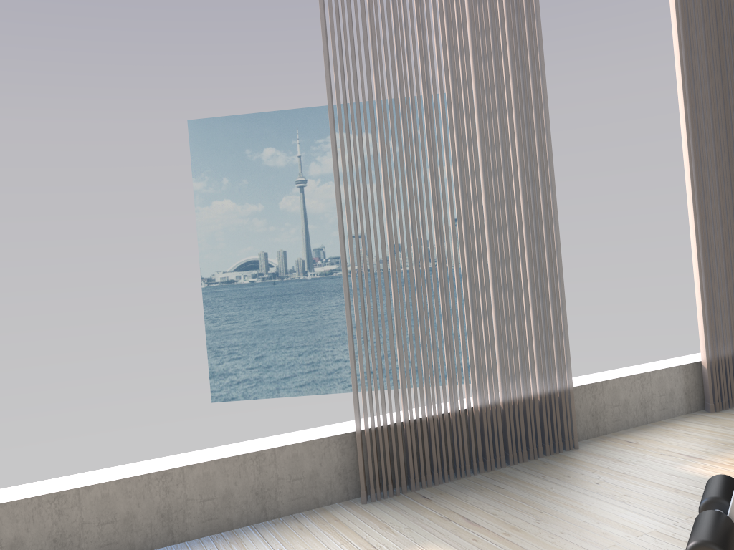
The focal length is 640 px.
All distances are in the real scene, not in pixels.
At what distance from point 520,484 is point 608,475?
1.16 ft

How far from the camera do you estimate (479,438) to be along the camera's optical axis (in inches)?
105

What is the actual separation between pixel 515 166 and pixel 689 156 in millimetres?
1160

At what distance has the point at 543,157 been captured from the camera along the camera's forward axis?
9.60ft

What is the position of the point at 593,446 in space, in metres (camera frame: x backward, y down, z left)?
(-2.92, 0.79, -1.04)

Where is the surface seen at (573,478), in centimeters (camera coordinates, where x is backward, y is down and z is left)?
(-252, 81, -82)

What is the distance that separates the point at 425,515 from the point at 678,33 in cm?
278

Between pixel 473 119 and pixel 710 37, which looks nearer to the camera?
pixel 473 119

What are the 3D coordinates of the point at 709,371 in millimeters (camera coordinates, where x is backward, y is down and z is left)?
(-3327, 505, -1795)

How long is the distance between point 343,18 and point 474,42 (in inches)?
24.4

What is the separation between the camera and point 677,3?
3.33 meters

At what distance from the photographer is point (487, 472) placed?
8.81 feet

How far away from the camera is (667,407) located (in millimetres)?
3293

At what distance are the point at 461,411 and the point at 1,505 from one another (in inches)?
66.2

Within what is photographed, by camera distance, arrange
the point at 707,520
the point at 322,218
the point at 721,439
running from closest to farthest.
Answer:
1. the point at 707,520
2. the point at 721,439
3. the point at 322,218

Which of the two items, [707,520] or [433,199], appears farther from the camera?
[433,199]

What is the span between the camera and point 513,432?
9.04 ft

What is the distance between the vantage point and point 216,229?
3283 cm

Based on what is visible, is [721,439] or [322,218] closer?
[721,439]

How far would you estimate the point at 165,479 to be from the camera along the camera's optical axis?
2.19 meters

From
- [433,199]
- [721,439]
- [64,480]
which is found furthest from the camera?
[721,439]

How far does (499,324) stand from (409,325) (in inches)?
17.6

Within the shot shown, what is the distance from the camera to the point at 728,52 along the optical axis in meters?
3.51
